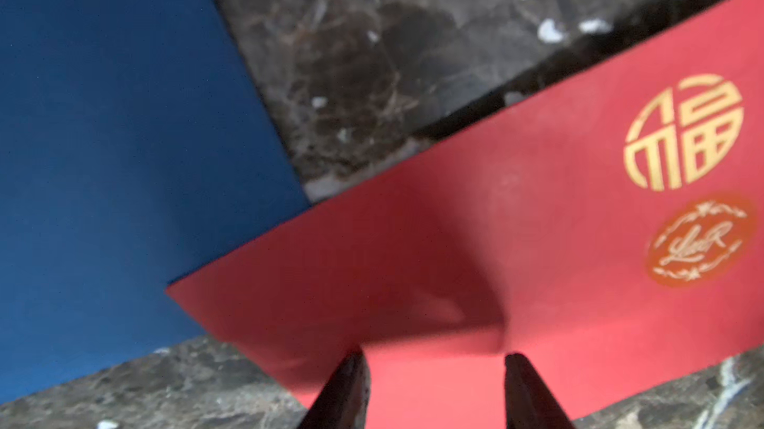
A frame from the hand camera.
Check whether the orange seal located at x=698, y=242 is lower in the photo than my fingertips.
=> No.
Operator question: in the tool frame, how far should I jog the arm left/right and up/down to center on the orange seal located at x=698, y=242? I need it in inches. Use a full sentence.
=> To line the gripper up with the orange seal located at x=698, y=242 in its own frame, it should move 2.8 inches right and 1.2 inches up.
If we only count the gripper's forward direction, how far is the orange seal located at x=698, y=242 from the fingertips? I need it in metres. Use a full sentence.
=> To be level with the orange seal located at x=698, y=242, the gripper must still advance 0.011 metres.
